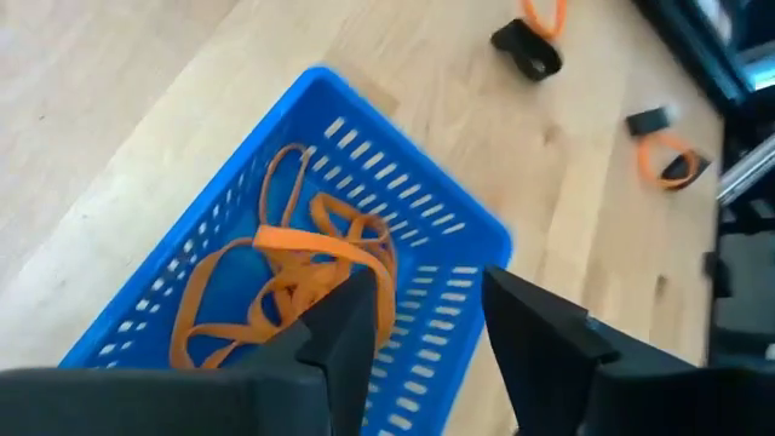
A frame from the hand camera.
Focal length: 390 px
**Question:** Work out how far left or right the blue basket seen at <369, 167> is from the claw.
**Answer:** Just about 2.0 centimetres to the left.

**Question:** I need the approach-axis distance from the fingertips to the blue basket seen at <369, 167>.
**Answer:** That'd be 7.2 centimetres.

